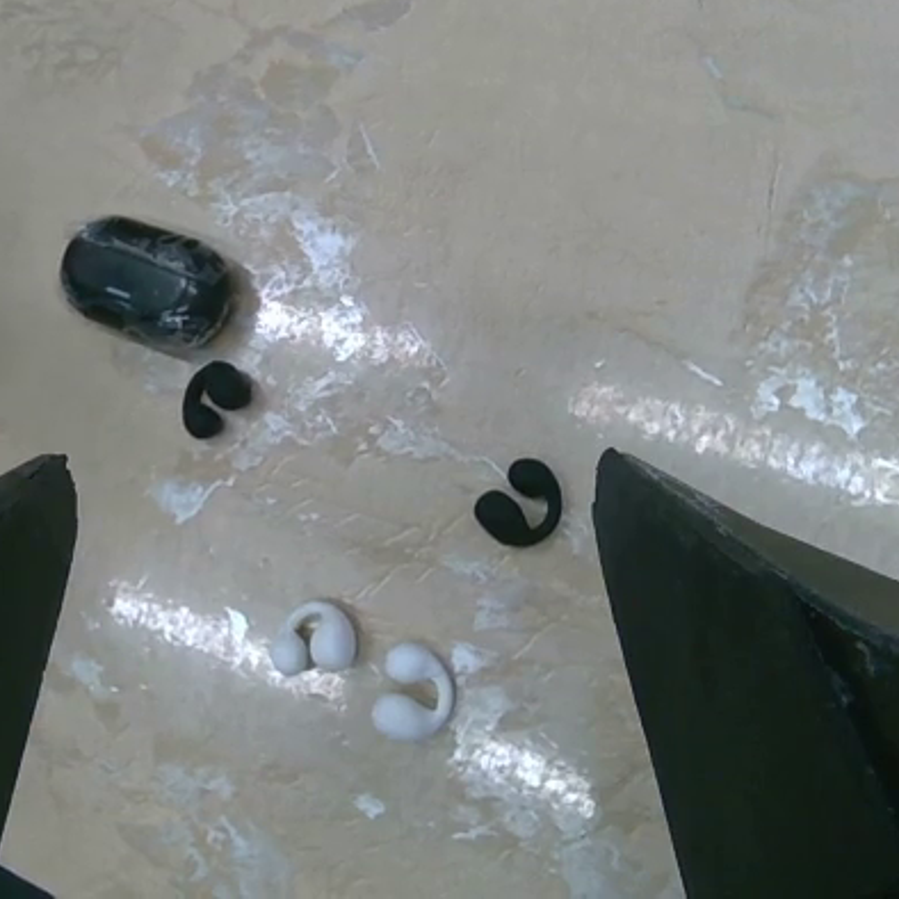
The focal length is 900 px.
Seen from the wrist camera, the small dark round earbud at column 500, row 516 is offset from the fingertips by 5.0 cm to the right.
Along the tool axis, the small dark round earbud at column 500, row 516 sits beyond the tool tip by 5.6 cm.
